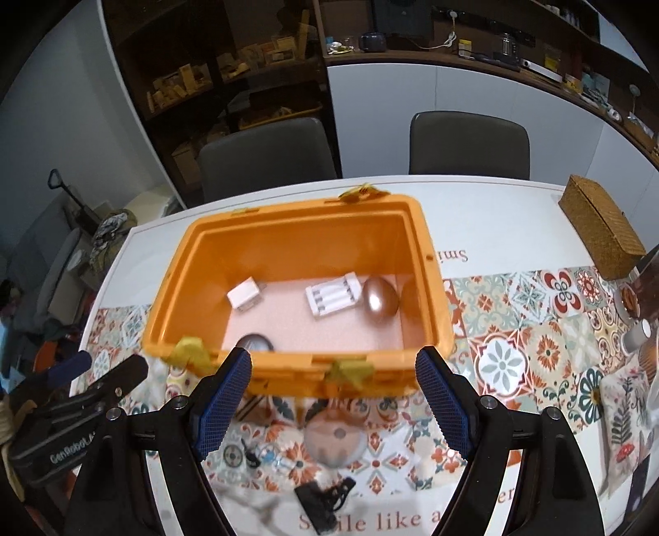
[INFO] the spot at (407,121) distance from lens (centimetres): 80.1
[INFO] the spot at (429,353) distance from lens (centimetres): 10.5
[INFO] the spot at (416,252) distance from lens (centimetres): 24.1
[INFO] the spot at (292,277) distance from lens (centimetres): 38.4
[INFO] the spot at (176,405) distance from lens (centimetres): 7.1
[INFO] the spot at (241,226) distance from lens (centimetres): 30.3
